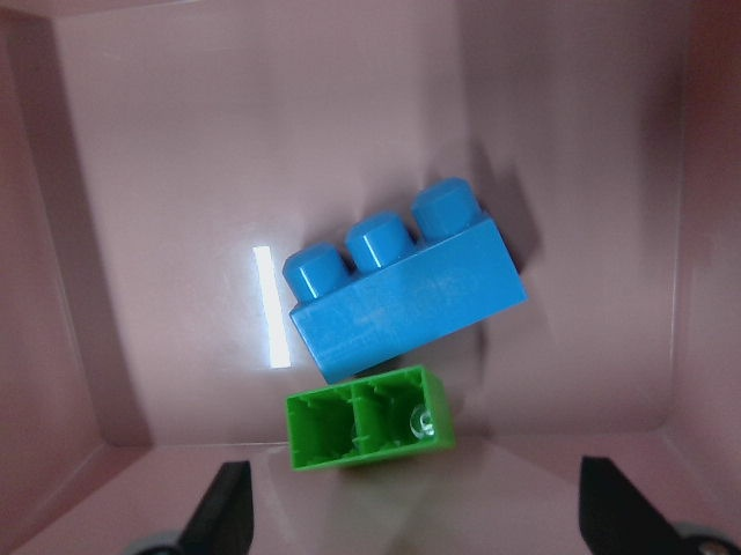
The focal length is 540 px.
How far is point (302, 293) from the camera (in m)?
0.237
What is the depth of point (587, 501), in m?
0.140
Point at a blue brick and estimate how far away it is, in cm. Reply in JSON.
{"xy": [410, 294], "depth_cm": 22.9}
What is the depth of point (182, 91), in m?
0.251
